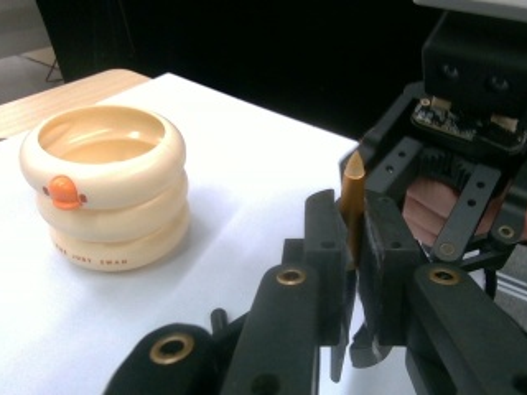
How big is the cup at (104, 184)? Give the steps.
True span ≈ 12.5 cm
Edges: (99, 105), (111, 271)
Span in the image = √((111 - 99)² + (271 - 105)²) = 166 px
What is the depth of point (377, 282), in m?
0.08
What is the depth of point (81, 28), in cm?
120.7
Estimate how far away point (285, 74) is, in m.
1.08
